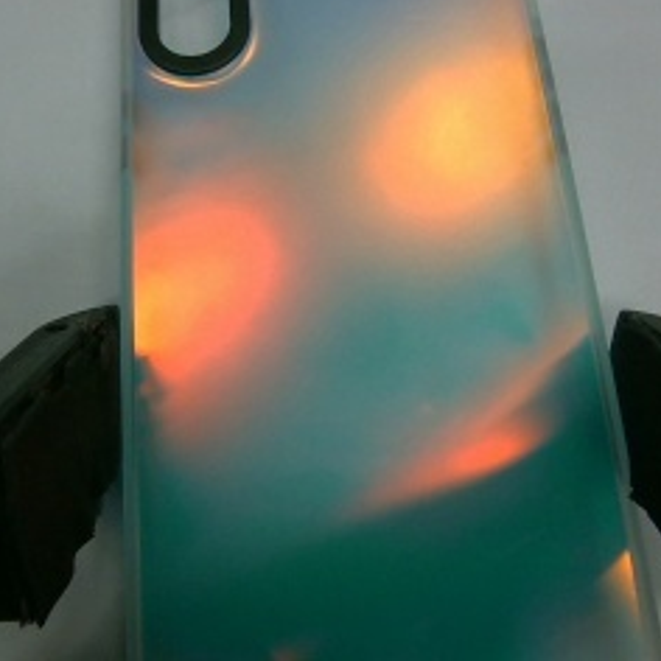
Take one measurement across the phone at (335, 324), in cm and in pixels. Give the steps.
Physical size ≈ 7.2 cm
Edge pixels: (124, 324), (600, 324)
Size in the image = 600 − 124 = 476 px
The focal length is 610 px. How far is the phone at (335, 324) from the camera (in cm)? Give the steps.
Distance = focal length × physical size / size in the image = 610 × 7.2 / 476 = 9.2 cm
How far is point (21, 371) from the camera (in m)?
0.071
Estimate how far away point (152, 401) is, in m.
0.088
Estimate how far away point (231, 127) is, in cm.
9.9
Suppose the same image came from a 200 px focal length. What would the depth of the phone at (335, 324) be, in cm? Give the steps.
Distance = focal length × physical size / size in the image = 200 × 7.2 / 476 = 3.0 cm
